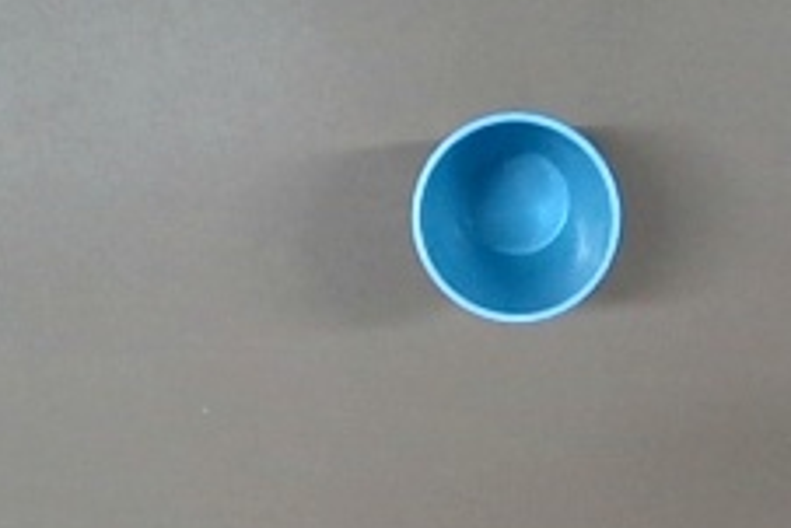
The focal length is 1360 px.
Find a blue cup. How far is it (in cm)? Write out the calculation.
Location: (519, 208)
Opposite edges: (518, 113), (518, 319)
Size in pixels = 319 − 113 = 206 px
Real size ≈ 8.6 cm
Distance = focal length × real size ÷ size in pixels = 1360 × 8.6 ÷ 206 = 56.8 cm
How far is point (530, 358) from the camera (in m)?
0.619
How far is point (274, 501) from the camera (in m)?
0.630
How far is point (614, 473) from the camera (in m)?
0.627
